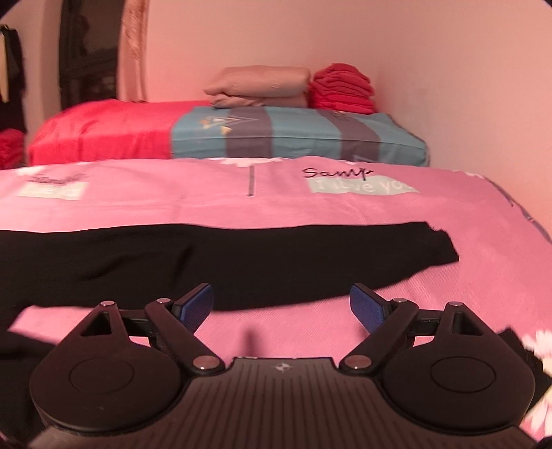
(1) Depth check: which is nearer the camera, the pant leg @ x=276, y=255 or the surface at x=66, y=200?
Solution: pant leg @ x=276, y=255
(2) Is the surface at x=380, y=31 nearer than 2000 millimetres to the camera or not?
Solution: Yep
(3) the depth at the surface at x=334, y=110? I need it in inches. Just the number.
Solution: 45.1
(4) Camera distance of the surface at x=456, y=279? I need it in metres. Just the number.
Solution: 0.232
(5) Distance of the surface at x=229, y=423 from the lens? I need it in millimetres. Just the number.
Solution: 38
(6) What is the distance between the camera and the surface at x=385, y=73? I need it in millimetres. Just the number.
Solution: 1167
